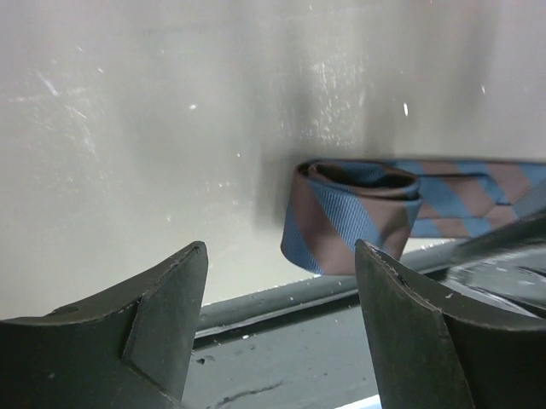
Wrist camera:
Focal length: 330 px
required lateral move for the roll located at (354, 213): Right.
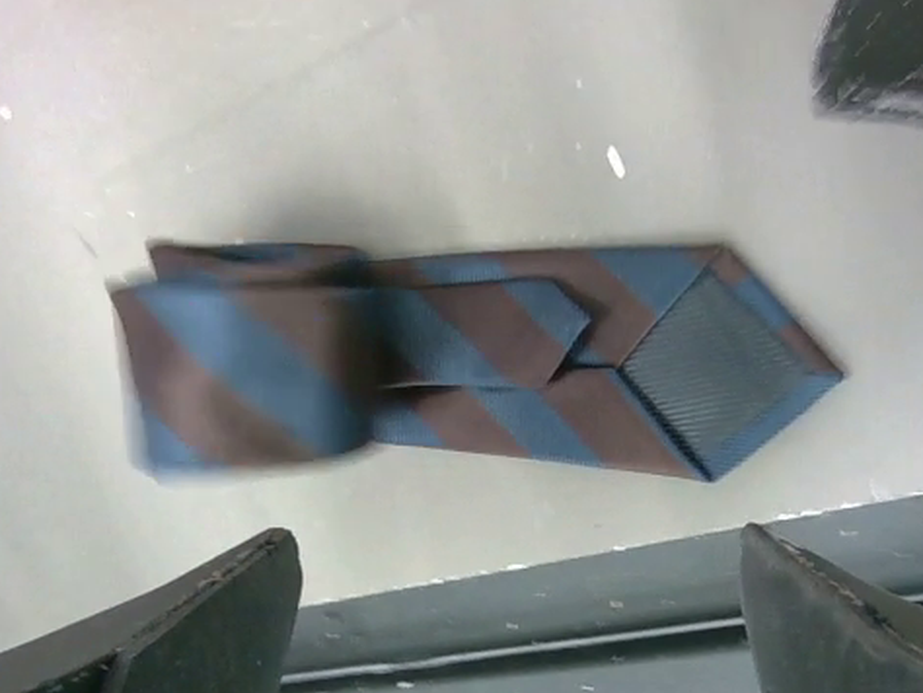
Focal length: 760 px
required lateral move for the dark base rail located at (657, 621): Right.
